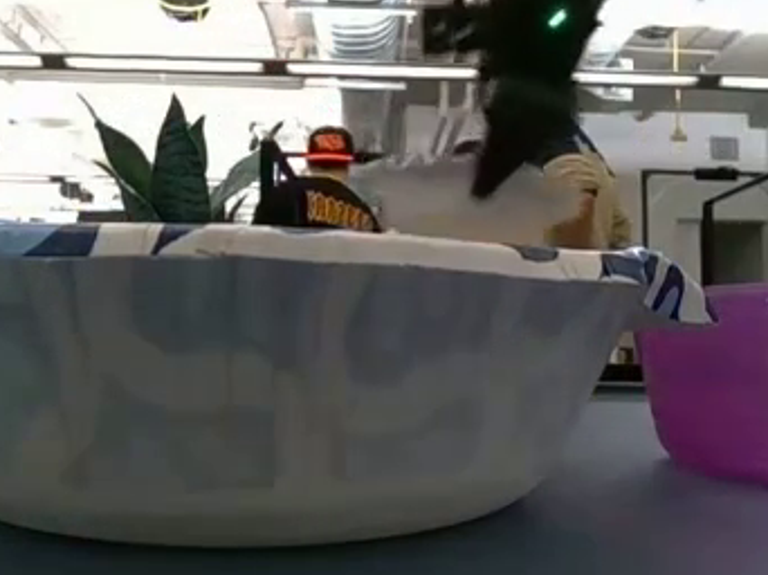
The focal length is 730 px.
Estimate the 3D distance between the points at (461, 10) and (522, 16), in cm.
4.4
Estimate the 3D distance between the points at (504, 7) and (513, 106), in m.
0.084
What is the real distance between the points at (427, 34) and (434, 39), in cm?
0.5
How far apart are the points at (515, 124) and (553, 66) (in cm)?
7.6
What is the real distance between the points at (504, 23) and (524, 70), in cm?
3.3
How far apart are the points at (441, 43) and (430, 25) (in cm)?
1.3
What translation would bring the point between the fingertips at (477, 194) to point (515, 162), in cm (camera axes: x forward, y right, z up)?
-3.0, 2.3, 1.9
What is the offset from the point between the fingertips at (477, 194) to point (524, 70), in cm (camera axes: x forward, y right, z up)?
-6.7, 2.2, 7.3
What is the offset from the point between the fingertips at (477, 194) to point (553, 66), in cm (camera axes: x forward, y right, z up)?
-6.9, 4.0, 7.6
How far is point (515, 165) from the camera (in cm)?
51.4
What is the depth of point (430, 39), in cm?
46.1
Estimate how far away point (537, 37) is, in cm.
46.6
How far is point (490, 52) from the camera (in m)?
0.473
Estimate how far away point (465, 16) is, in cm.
45.3
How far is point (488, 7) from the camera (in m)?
0.469
